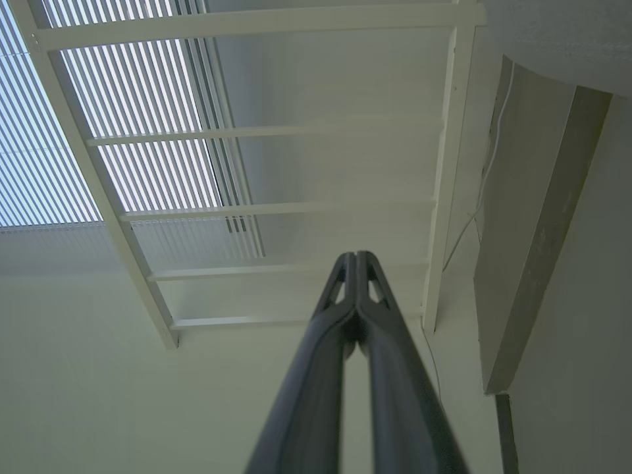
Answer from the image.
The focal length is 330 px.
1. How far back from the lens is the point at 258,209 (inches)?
The point at 258,209 sits about 33.0 inches away.
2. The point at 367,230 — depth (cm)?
Close to 111.4 centimetres.
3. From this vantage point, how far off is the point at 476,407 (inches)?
The point at 476,407 sits about 38.0 inches away.
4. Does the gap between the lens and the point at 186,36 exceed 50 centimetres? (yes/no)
Yes.
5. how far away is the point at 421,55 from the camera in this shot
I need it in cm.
I'd estimate 83.1 centimetres.
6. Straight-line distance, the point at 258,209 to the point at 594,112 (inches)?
Estimated: 29.1 inches.
